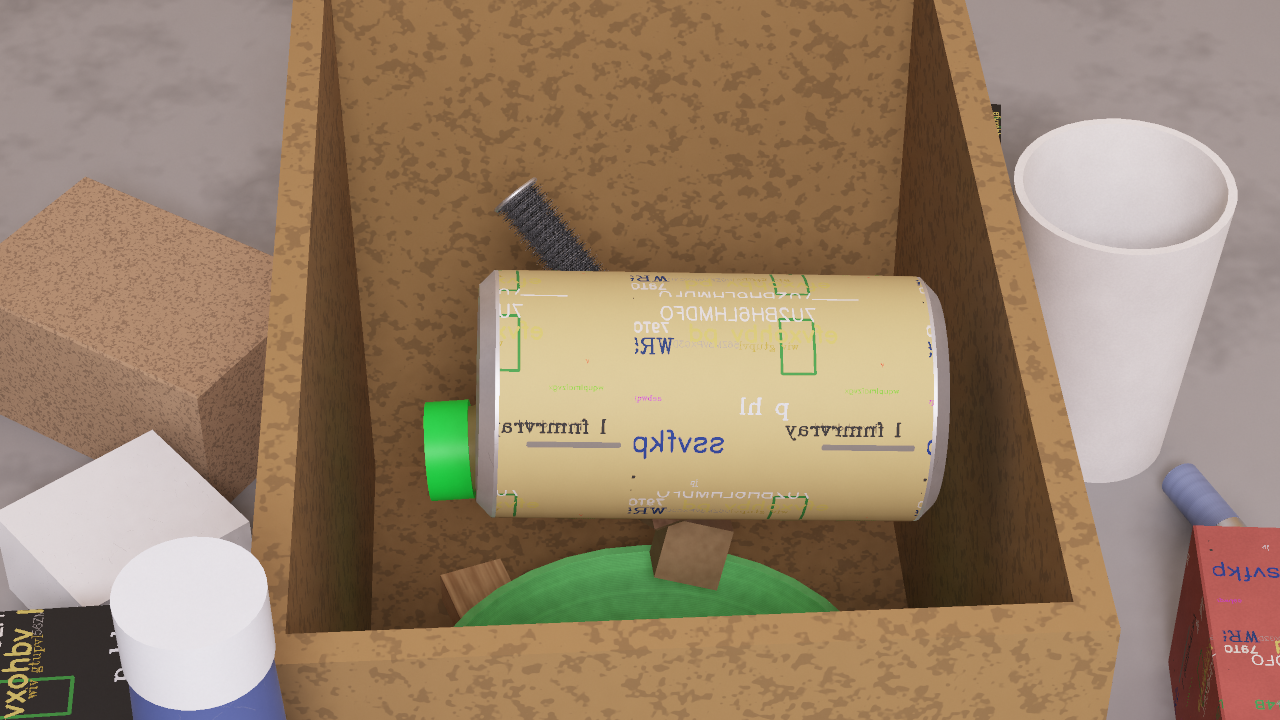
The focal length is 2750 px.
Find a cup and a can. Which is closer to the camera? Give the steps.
Cup: at (1122, 294), depth ≈ 90.9 cm
Can: at (710, 396), depth ≈ 70.5 cm
Depths: 70.5 < 90.9
Answer: can
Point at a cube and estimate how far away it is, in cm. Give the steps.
Pixel: (692, 552)
Endpoints: (653, 540), (726, 556)
Apparent span = √((726 - 653)² + (556 - 540)²) = 75 px
Real span ≈ 2.4 cm
Depth = focal length × real span / apparent span = 2750 × 2.4 / 75 = 88.0 cm
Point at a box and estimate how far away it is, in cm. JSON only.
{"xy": [135, 332], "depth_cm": 95.5}
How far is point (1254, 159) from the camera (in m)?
1.12
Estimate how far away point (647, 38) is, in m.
0.86
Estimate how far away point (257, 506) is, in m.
0.66
